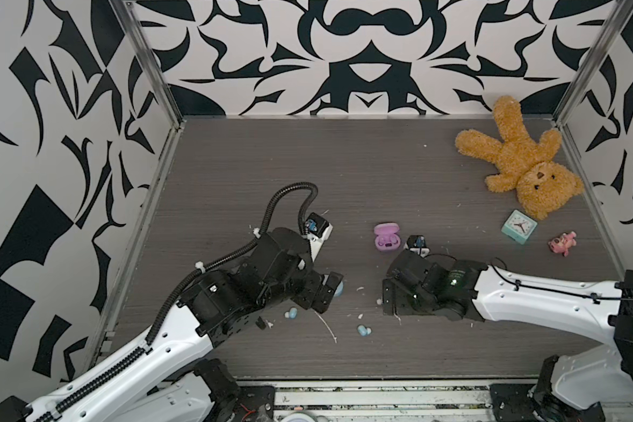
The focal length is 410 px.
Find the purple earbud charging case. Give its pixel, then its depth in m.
(386, 233), 0.984 m
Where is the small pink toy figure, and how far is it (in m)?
(561, 243), 0.948 m
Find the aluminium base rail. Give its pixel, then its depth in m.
(410, 405), 0.769 m
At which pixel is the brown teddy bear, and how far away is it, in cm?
(545, 185), 98.3 cm
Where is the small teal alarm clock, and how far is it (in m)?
(519, 226), 0.986 m
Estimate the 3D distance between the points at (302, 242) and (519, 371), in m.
0.546
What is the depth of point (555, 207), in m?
0.990
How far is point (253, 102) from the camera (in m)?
1.245
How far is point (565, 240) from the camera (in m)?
0.947
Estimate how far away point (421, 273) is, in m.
0.652
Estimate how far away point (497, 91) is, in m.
1.230
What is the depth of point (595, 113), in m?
1.129
